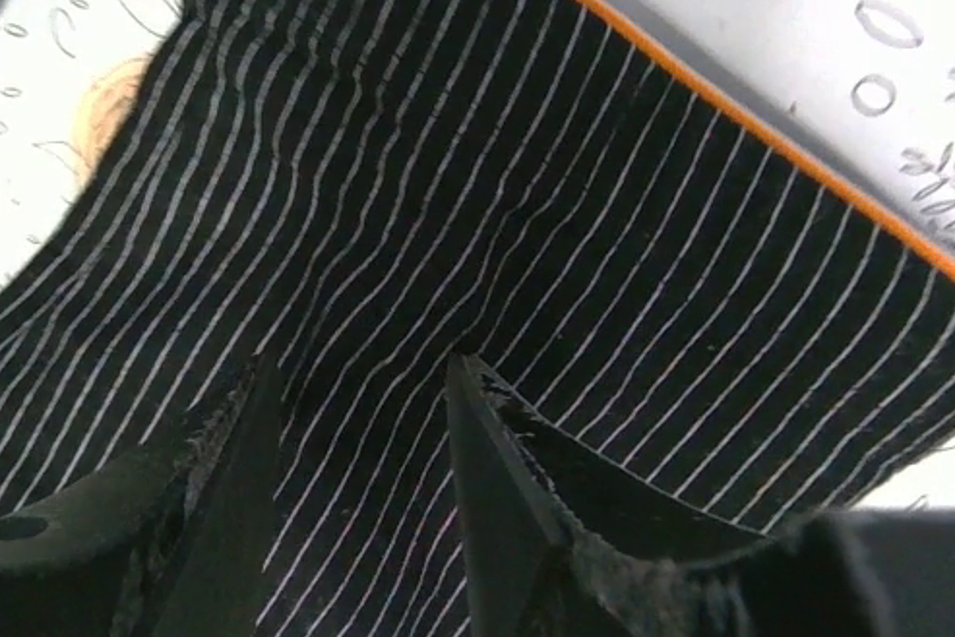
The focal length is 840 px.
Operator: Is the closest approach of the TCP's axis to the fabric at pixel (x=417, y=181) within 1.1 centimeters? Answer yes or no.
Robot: no
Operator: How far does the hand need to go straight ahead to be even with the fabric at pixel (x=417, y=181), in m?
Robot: approx. 0.030 meters
